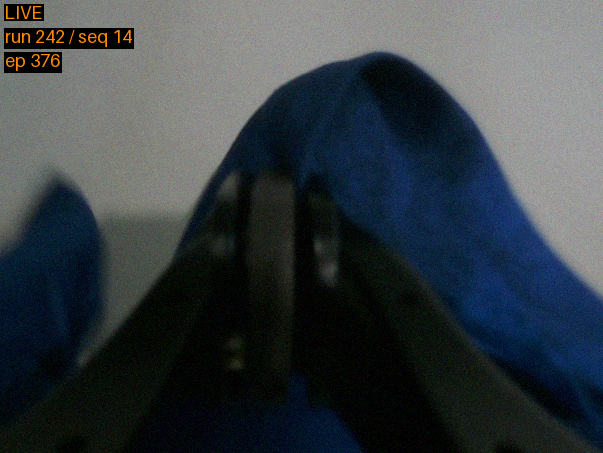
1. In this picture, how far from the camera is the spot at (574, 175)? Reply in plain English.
Looks like 19.4 cm.
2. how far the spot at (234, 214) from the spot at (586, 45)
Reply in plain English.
15.5 cm or so.
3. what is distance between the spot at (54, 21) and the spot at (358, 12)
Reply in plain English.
Just about 11.4 cm.
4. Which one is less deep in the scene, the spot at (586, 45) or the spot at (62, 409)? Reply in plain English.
Going with the spot at (62, 409).
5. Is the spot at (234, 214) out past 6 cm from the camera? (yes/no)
yes
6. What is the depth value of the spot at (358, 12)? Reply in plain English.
It's roughly 19.7 cm from the lens.
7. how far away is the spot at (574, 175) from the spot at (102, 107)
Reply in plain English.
About 17.4 cm.
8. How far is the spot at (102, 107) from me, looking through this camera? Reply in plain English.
20.4 cm from the camera.
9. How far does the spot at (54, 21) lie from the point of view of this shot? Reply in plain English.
Roughly 20.6 cm.
